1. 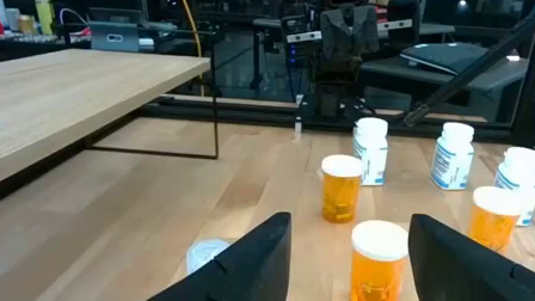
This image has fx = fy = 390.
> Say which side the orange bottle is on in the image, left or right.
Right.
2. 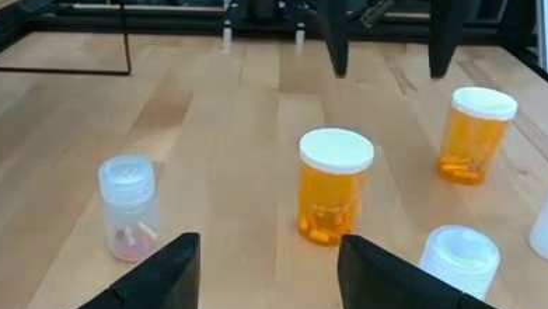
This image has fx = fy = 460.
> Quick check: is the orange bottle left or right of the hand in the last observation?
Right.
